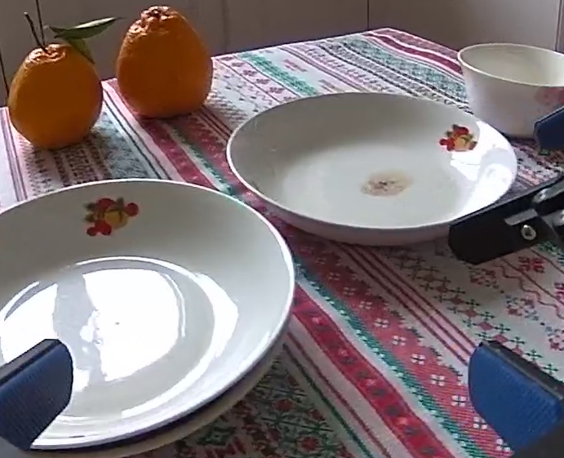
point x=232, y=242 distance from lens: 0.306 m.
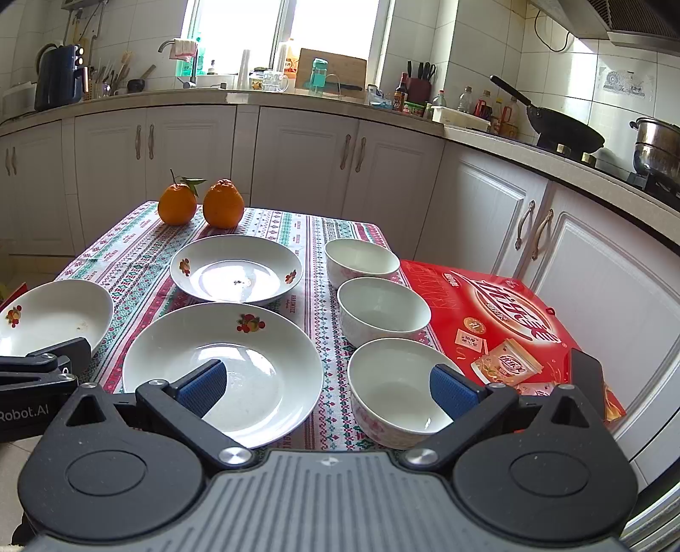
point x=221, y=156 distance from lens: 1.094 m.
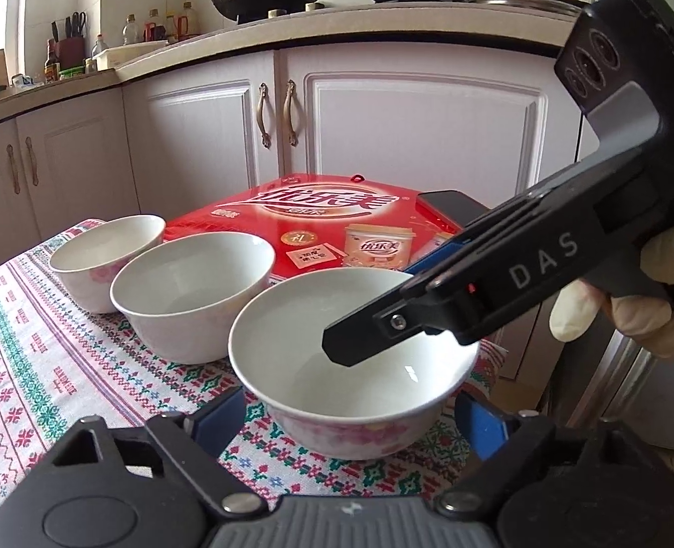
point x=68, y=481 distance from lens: 0.051 m.
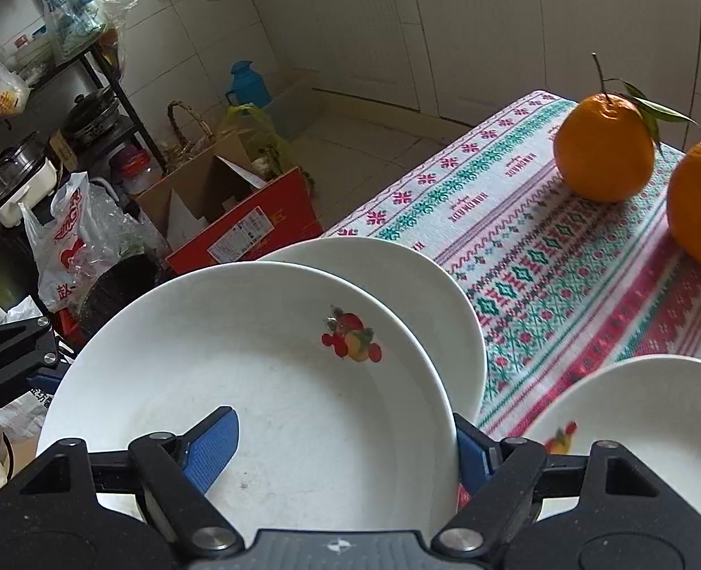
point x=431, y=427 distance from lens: 0.124 m.
